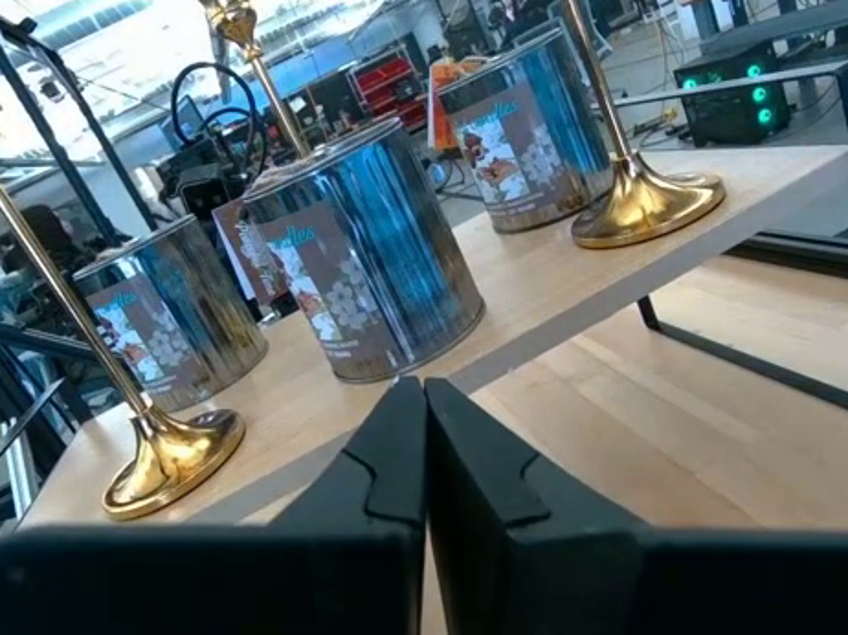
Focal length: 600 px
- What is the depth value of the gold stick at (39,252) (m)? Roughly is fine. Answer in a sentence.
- The distance between the lens and the gold stick at (39,252) is 0.23 m.
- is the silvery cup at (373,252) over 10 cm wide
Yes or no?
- No.
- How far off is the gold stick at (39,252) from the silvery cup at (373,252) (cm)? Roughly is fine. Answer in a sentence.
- In the real scene, the silvery cup at (373,252) and the gold stick at (39,252) are separated by 13 cm, point to point.
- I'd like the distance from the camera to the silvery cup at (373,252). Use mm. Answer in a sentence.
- The distance from the camera to the silvery cup at (373,252) is 222 mm.
